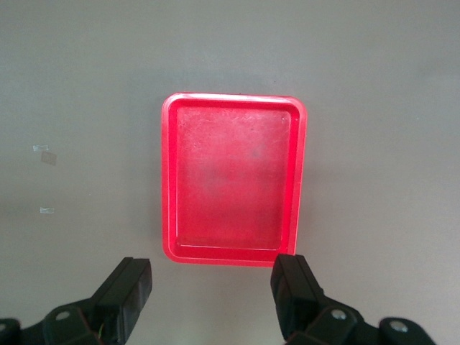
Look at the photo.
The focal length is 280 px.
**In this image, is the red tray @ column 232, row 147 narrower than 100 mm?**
No

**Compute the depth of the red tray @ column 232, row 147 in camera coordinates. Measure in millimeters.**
544

